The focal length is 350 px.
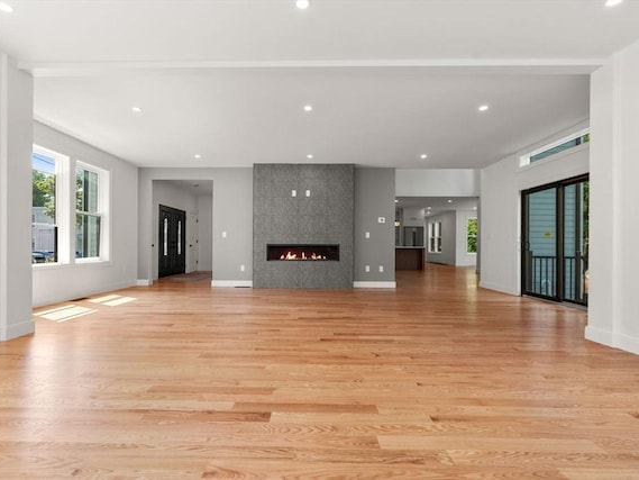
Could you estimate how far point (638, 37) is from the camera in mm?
2979

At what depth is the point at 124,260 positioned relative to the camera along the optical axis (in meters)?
7.08

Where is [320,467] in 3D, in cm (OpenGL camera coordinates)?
(0, -90, -138)

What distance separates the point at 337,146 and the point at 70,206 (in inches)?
177

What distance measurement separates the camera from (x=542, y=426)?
174cm

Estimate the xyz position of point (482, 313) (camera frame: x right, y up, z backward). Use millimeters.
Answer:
(2174, -978, -4771)

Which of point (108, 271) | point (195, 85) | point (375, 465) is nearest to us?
point (375, 465)

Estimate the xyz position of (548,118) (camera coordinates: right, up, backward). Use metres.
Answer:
(3.11, 1.65, -4.88)

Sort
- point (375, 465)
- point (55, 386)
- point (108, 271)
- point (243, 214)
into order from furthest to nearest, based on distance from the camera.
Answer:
point (243, 214)
point (108, 271)
point (55, 386)
point (375, 465)

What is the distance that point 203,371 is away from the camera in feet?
7.88

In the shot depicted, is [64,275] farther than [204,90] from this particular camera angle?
Yes

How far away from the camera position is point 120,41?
286 centimetres

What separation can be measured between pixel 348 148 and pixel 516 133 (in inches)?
103

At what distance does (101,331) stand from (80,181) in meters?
3.68

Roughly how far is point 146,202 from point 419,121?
19.7 feet

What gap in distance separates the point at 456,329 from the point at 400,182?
8030 mm

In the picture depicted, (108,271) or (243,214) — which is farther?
(243,214)

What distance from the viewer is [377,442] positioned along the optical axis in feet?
5.14

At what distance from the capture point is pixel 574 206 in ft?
18.0

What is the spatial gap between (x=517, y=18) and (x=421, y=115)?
2.04 m

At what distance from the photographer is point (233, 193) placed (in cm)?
775

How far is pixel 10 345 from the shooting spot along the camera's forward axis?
2906 millimetres

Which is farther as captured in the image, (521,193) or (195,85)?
(521,193)
